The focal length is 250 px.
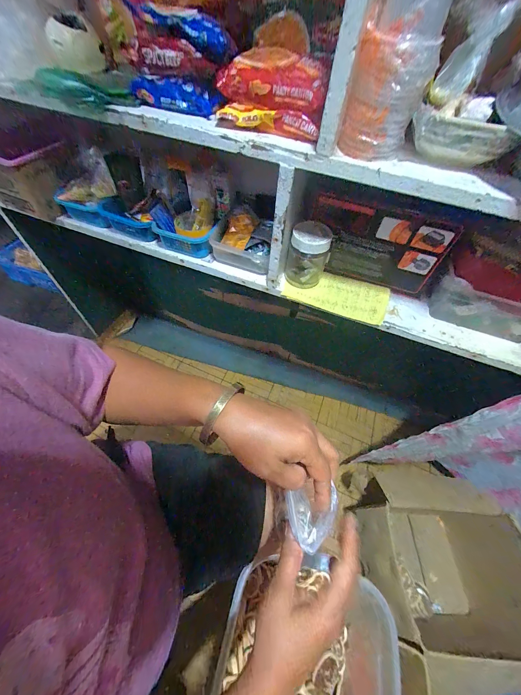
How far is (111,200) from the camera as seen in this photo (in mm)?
580

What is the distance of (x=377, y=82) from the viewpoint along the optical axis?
253 mm

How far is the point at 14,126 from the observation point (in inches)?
19.59

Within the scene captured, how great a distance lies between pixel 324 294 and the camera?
19.98 inches

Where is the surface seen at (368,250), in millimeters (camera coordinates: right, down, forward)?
(203, -182, 478)

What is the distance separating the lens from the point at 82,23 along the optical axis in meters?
0.406

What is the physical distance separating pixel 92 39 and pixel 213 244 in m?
0.352

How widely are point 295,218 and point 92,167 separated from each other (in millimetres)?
480

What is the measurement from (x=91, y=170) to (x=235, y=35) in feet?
1.398

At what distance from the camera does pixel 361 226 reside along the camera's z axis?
1.462ft

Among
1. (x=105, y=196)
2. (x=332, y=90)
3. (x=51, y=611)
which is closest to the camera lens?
(x=51, y=611)

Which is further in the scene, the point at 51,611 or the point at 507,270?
the point at 507,270

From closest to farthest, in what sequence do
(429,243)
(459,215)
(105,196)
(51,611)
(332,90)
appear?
(51,611) < (332,90) < (459,215) < (429,243) < (105,196)

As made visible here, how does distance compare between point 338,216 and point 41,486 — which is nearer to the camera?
point 41,486

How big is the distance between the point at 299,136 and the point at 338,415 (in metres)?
0.965

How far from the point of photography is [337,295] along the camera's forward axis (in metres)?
0.510

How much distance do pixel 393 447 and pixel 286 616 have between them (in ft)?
1.738

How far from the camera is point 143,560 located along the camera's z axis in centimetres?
25.5

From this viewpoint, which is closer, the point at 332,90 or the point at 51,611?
the point at 51,611

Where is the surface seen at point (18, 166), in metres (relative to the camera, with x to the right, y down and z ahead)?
(-0.504, -0.376, 0.530)

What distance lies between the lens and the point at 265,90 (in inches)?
12.16

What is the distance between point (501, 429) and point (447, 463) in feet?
1.599

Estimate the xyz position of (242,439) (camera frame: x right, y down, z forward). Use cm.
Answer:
(-1.6, 8.0, 22.2)
